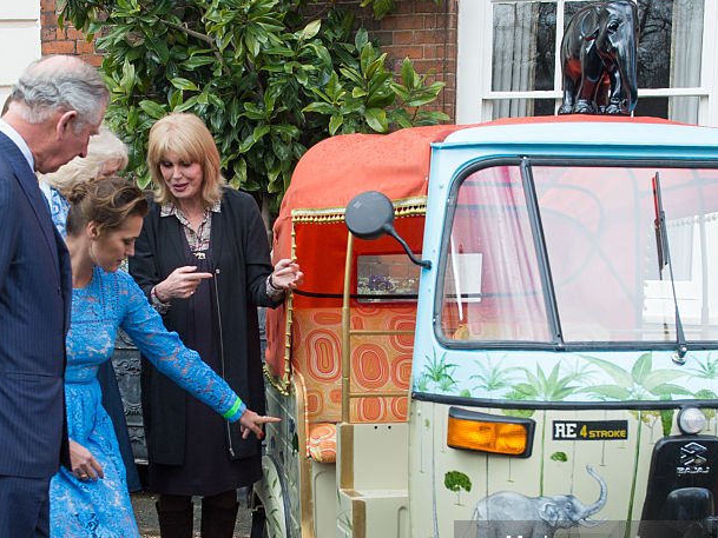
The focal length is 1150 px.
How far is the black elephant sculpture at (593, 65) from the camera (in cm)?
393.4
